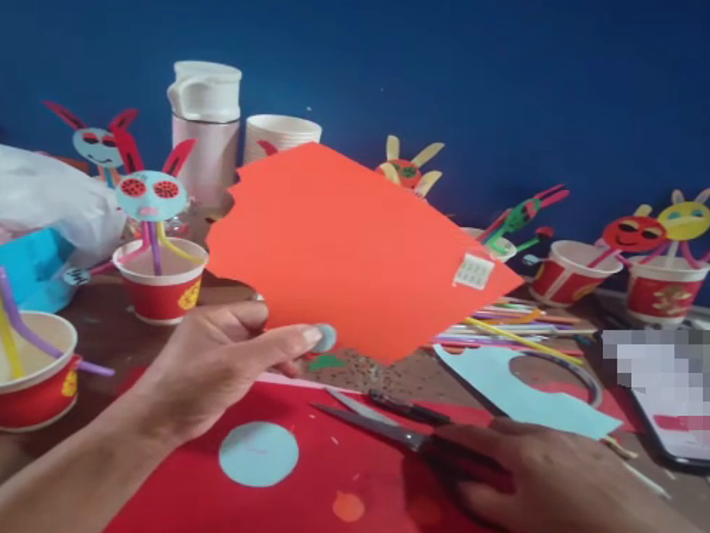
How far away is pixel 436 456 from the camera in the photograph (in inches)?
12.68

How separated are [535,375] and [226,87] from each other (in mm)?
451

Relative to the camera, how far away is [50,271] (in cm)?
35.9

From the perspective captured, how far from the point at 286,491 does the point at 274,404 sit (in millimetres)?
76

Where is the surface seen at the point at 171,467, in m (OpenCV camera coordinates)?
(-0.120, 0.172, 0.288)

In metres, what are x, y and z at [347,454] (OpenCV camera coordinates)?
(-0.007, 0.173, 0.321)

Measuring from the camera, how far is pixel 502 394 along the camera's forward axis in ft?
1.312

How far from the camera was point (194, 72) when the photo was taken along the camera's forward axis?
0.370 meters

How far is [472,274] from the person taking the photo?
0.267 meters

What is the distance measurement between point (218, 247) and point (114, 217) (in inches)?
7.07

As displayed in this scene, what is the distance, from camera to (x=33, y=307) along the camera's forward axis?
352 millimetres

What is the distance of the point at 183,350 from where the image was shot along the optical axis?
217 millimetres

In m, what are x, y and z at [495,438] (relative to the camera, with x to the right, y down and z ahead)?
(0.084, 0.140, 0.289)

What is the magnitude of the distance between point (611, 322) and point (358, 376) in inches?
12.83

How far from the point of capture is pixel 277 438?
320mm

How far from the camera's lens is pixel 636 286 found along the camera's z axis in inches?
20.62
